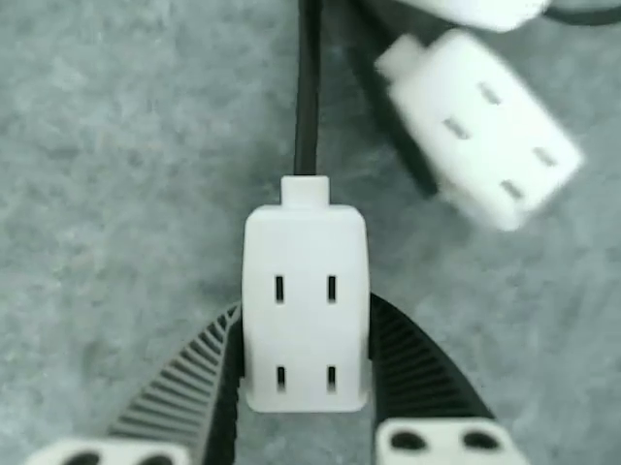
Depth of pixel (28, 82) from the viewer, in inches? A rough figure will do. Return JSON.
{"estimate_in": 4}
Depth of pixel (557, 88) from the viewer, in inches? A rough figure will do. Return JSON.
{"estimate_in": 5}
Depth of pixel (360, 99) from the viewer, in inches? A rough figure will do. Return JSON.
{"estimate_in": 5}
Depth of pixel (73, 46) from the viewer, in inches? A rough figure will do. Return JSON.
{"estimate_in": 4}
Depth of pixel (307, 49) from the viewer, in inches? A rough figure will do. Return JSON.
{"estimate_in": 4}
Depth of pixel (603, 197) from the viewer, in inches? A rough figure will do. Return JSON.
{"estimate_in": 6}
